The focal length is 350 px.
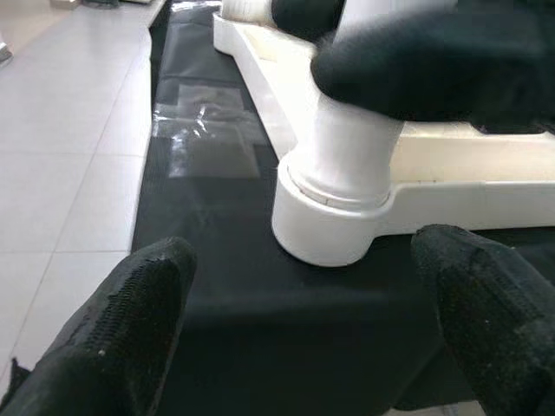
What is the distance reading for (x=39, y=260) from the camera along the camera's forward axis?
0.831 m

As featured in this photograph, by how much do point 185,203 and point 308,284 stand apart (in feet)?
0.258

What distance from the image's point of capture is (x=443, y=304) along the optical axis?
0.263 feet

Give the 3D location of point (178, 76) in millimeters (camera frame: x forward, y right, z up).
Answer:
(325, -95, 126)

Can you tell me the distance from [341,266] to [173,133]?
15.0 centimetres

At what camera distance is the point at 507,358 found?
61 millimetres

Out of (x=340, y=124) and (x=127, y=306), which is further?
(x=340, y=124)

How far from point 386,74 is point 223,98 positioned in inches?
9.94

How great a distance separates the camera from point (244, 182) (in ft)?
0.693

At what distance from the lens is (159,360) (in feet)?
0.236

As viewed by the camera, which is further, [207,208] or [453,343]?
[207,208]

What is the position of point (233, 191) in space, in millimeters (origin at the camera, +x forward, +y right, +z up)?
(203, -27, 12)

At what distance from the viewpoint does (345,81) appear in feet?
0.244

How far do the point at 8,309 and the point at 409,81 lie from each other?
0.923 metres

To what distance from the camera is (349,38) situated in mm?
73

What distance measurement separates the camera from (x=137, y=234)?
16.5 centimetres

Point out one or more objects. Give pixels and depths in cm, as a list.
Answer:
- socket (334, 230): 15.2 cm

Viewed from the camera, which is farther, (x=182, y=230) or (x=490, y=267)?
(x=182, y=230)
